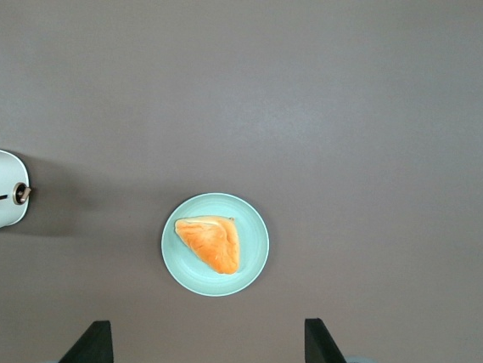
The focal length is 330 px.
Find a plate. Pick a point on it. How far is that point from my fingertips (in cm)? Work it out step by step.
Where the fingertips would meet: pixel (211, 317), depth ≈ 15.5 cm
Plate: pixel (186, 267), depth ≈ 62.3 cm
Ahead = object depth − fingertip depth = 62.3 − 15.5 = 46.8 cm
Right of the fingertips ≈ -7.7 cm
Down from the fingertips ≈ 6.6 cm
Straight-line distance = √(ahead² + right² + down²) = √(46.8² + (-7.7)² + 6.6²) = 47.9 cm
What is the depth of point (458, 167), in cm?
62.6
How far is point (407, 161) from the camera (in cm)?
62.0
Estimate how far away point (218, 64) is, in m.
0.577
